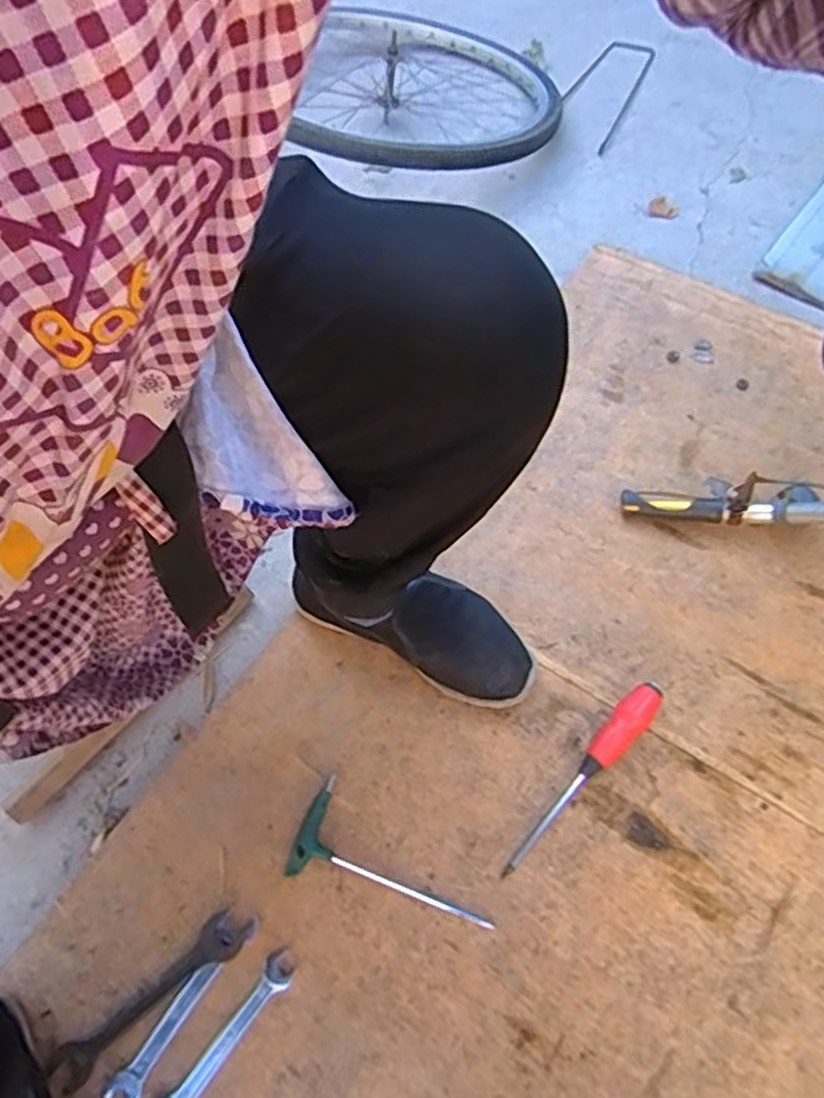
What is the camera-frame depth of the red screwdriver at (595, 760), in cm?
65.5
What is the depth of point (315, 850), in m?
0.625
